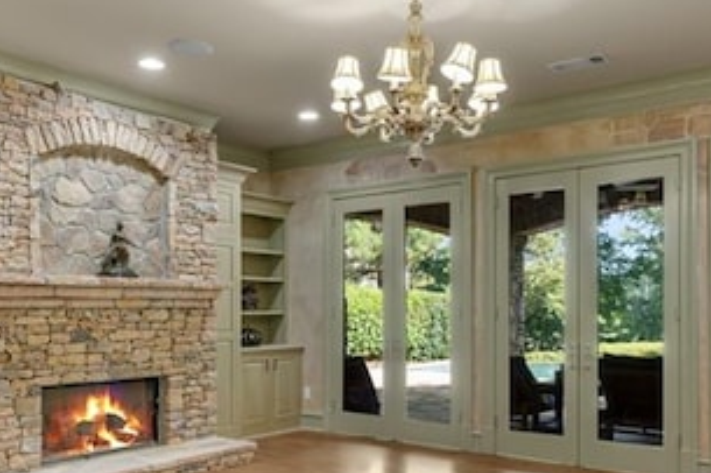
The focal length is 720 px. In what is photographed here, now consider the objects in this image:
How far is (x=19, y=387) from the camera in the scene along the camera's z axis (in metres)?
5.10

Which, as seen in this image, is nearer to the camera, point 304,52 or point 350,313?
point 304,52

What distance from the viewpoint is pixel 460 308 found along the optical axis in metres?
6.65

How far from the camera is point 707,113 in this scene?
5.51m

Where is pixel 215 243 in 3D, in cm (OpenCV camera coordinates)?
(-131, 8, 680)

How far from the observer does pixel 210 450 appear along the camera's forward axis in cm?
584

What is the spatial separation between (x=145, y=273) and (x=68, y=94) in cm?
156

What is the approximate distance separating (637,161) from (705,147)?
1.64 ft

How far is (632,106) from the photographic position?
5828 mm

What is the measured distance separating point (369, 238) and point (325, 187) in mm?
824

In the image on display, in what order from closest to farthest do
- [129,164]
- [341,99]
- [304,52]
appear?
[341,99], [304,52], [129,164]

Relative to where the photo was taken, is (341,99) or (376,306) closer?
(341,99)

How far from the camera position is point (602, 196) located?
5.94 metres

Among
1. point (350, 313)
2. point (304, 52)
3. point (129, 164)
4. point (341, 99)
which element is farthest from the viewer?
point (350, 313)

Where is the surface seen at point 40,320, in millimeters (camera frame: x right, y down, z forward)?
(-2304, 626, 5266)

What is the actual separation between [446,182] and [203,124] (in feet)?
7.60

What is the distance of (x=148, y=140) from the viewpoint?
622cm

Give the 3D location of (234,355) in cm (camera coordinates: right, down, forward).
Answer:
(-120, 119, 706)

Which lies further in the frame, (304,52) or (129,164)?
(129,164)

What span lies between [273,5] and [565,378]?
3756mm

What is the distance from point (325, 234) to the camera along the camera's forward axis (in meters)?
7.70

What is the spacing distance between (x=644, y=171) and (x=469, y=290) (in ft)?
6.01

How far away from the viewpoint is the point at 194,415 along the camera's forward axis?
6.30m
